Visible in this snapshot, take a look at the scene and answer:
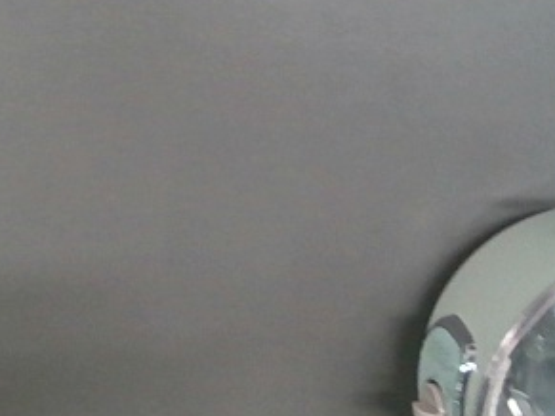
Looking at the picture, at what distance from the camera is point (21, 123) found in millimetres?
551

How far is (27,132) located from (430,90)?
1.014 ft

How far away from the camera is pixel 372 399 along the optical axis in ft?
2.031

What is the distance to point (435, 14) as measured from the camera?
1.867 ft

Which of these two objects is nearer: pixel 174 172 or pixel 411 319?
pixel 174 172

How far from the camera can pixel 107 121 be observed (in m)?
0.557

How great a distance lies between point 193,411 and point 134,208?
17.6 centimetres

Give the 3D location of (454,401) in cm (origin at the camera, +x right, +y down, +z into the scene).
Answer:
(11.9, 13.2, 51.6)

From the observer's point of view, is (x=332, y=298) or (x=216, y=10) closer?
(x=216, y=10)

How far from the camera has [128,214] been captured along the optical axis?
571 millimetres

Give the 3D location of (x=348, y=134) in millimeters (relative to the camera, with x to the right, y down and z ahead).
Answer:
(52, -56, 578)

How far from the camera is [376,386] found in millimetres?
617

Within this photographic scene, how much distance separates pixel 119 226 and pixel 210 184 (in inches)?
3.12

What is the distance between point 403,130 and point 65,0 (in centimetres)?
27.4

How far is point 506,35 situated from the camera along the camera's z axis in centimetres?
57.7

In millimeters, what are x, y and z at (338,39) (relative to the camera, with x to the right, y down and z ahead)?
(44, -126, 565)

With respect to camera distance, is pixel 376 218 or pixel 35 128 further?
pixel 376 218

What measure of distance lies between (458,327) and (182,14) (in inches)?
11.93

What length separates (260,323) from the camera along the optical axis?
59.8cm

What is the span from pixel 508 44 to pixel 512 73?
22 mm

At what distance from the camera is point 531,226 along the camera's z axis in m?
0.565
